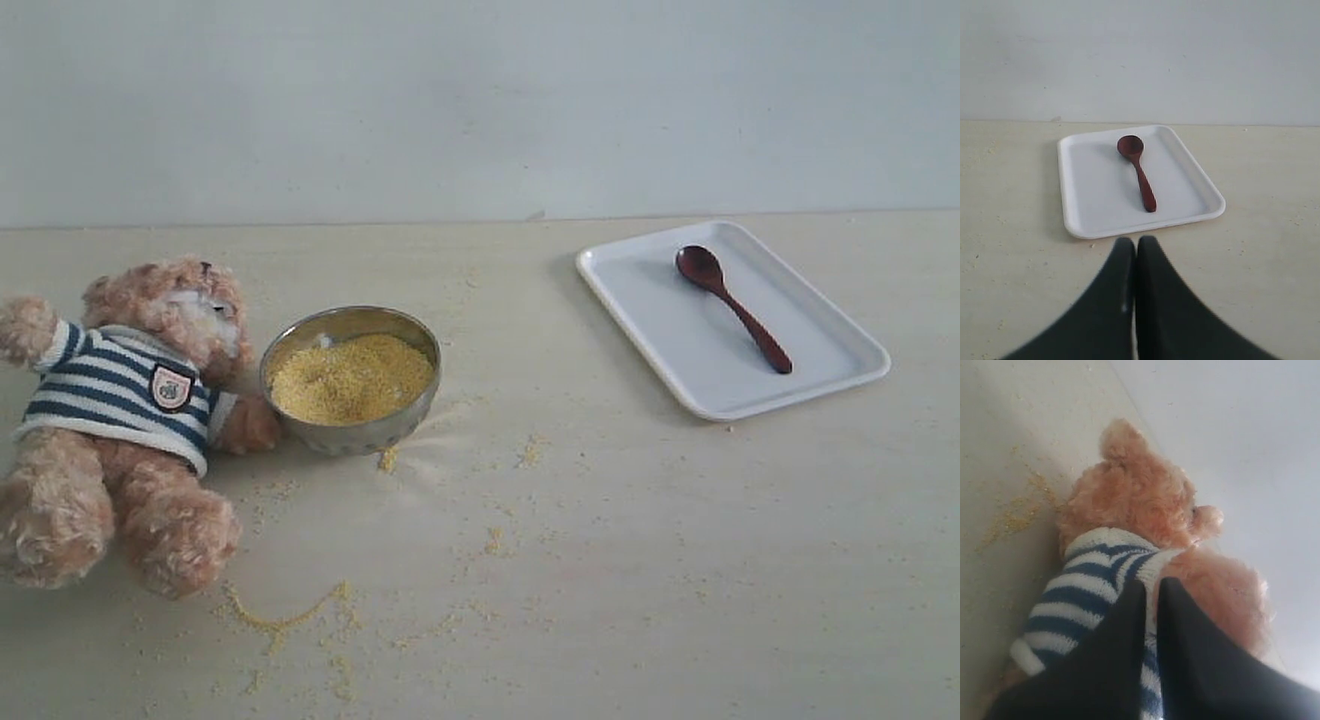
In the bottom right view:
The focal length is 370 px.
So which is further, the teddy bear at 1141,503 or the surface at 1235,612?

teddy bear at 1141,503

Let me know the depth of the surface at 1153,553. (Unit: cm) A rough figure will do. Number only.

20

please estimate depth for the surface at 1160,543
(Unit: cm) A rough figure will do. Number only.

23

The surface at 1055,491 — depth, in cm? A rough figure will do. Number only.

31

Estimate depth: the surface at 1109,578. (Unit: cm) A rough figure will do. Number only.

20

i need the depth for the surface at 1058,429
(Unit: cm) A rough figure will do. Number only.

33

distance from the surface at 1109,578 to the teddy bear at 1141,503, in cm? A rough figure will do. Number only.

6

